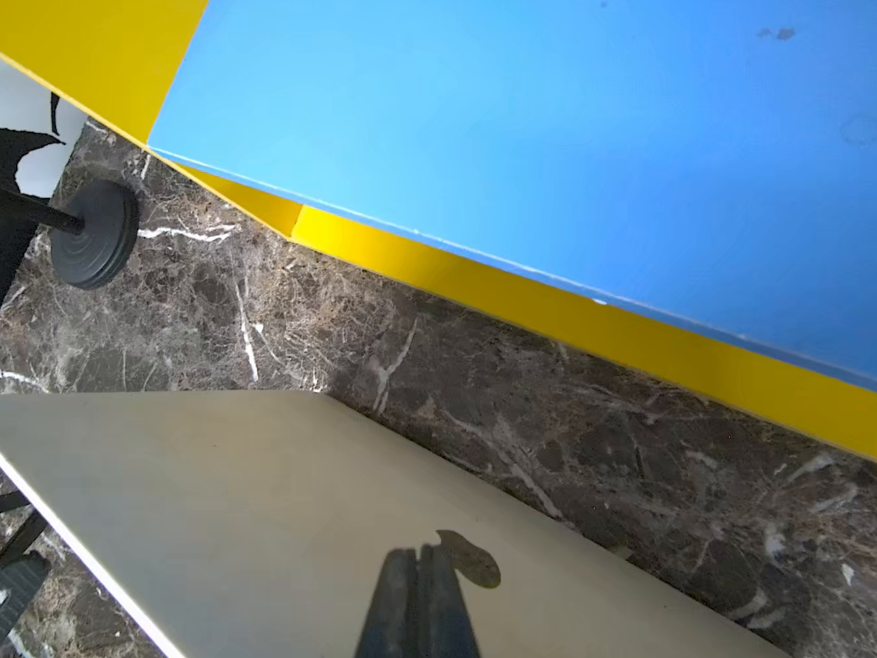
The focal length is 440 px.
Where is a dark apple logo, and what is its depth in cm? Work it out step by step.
Pixel: (475, 566)
Endpoints: (438, 535), (500, 583)
Size in pixels = sqrt((500 - 438)^2 + (583 - 535)^2) = 78 px
True size: about 2.5 cm
Depth = focal length * true size / size in pixels = 440 * 2.5 / 78 = 14.1 cm
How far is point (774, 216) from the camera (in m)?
0.14
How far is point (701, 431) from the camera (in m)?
0.25
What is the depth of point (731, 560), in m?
0.23
